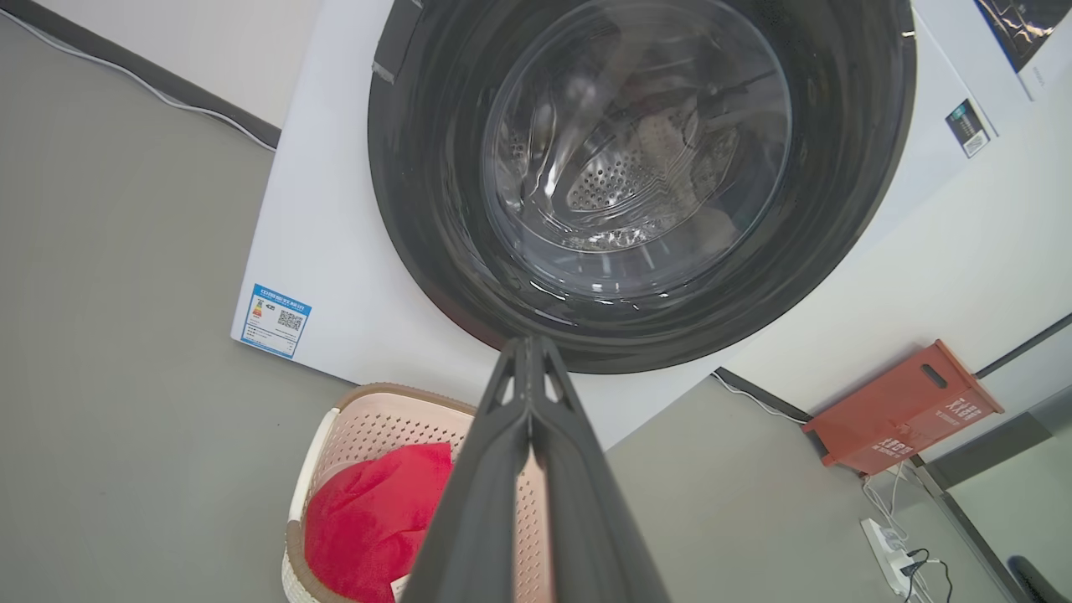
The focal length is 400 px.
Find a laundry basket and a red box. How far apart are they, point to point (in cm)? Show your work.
Laundry basket: pixel (389, 417), depth ≈ 48.0 cm
Red box: pixel (925, 400), depth ≈ 101.7 cm
Gap across the image ≈ 121.6 cm
Depth gap = 101.7 − 48.0 = 53.7 cm
Total distance = √(gap across the image² + depth gap²) = √(121.6² + 53.7²) = 132.9 cm
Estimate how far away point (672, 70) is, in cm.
34.5
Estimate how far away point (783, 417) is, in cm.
121.7
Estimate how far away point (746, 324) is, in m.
0.45
